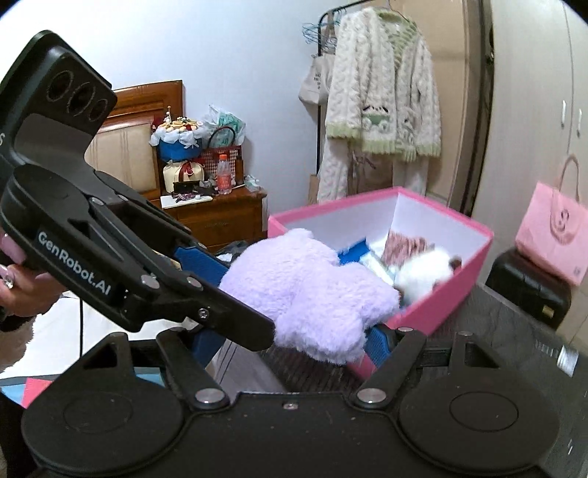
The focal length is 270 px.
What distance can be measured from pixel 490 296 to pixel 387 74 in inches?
35.51

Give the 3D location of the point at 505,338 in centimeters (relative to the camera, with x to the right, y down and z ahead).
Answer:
(32.1, 12.4, 30.0)

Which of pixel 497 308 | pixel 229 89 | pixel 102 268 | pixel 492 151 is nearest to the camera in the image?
pixel 102 268

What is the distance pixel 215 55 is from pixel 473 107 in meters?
1.28

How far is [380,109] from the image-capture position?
2.960 feet

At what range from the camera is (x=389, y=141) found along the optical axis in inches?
37.99

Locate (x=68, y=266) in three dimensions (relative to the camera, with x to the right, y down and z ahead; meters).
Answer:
(-0.071, 0.003, 0.066)

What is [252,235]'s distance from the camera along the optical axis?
128.6 cm

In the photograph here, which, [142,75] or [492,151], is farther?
[142,75]

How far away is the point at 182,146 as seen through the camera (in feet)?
3.48

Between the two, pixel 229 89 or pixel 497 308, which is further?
pixel 229 89

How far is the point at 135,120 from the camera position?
1027mm

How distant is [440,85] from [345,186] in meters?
0.71

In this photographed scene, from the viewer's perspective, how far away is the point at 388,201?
1.542ft

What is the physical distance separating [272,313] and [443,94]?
1.36m

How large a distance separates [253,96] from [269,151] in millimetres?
344

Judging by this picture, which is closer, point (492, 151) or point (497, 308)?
point (497, 308)

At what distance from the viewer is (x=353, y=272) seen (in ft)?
0.42

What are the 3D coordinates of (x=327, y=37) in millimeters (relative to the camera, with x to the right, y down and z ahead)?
(204, -1186, 1130)

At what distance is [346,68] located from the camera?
0.82 meters

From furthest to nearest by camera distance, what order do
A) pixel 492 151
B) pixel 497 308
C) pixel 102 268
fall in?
1. pixel 492 151
2. pixel 497 308
3. pixel 102 268

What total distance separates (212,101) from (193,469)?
1493 mm

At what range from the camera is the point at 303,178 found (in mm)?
1678
